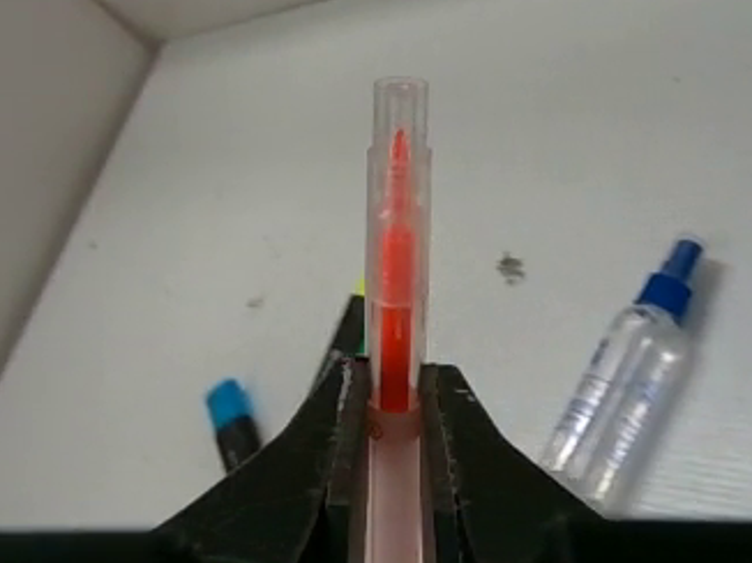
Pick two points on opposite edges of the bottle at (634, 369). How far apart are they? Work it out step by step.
True size ~ 4.5 cm
Endpoints: (594, 351), (682, 391)
Size in pixels = sqrt((682 - 594)**2 + (391 - 351)**2) = 97 px
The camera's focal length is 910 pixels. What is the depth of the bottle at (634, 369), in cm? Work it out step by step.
Depth = focal length * true size / size in pixels = 910 * 4.5 / 97 = 42.2 cm
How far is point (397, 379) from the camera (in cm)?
14.4
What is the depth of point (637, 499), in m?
0.399
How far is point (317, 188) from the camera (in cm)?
65.1
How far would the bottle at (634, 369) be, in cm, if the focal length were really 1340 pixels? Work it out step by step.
Depth = focal length * true size / size in pixels = 1340 * 4.5 / 97 = 62.2 cm
